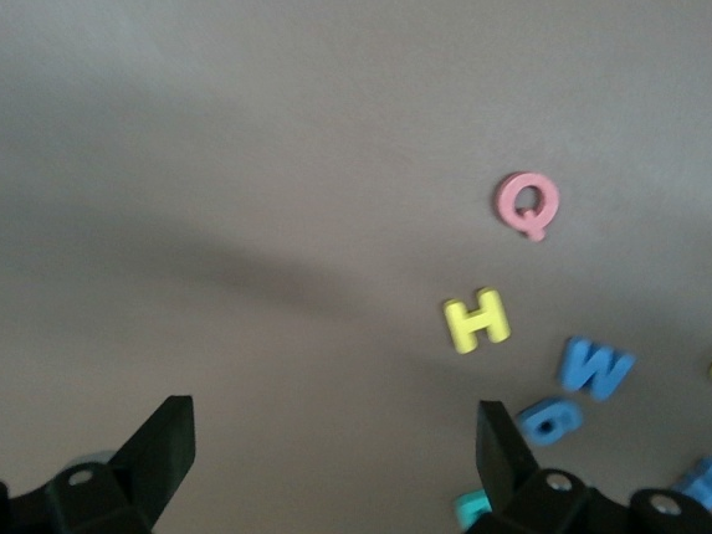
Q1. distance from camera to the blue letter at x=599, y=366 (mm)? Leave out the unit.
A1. 290

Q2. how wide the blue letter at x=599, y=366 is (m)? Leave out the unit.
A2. 0.039

